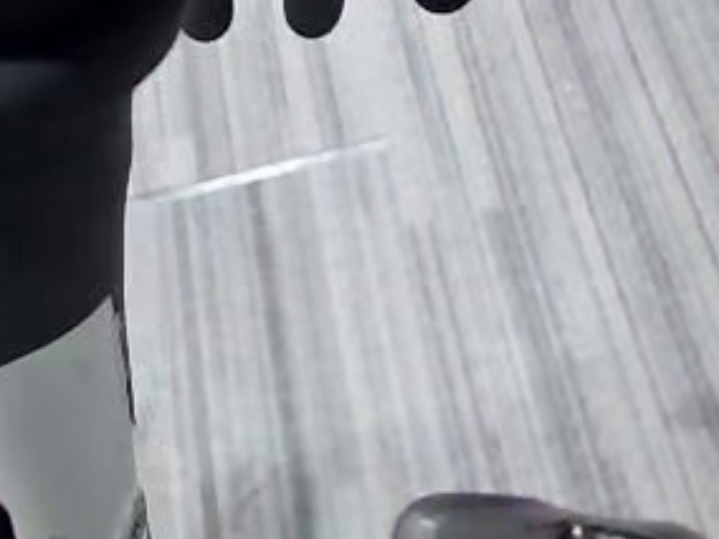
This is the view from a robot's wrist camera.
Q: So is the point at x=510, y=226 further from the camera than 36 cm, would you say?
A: Yes
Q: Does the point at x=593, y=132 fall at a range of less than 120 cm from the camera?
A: Yes
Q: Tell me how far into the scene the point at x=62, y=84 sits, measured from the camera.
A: 5.7 cm
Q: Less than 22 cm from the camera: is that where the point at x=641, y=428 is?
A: No
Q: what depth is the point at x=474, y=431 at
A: 56.3 cm
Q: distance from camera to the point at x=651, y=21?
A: 62.9 cm
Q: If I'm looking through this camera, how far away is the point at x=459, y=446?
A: 56.2 cm
